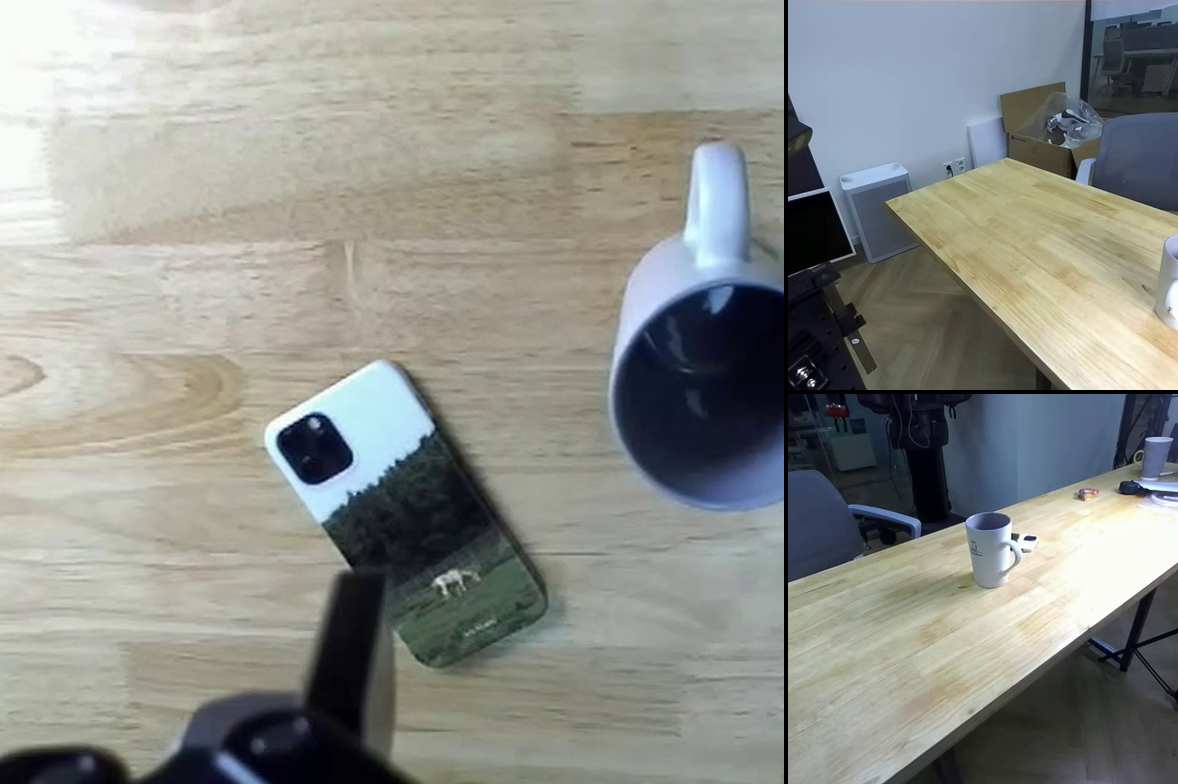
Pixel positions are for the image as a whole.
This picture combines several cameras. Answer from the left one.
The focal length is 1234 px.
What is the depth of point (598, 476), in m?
0.575
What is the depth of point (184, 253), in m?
0.548
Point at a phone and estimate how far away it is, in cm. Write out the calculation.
Location: (409, 512)
Endpoints: (323, 390), (497, 641)
Size in pixels = √((497 - 323)² + (641 - 390)²) = 305 px
Physical size ≈ 14.8 cm
Distance = focal length × physical size / size in pixels = 1234 × 14.8 / 305 = 59.9 cm
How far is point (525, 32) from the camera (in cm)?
50.3
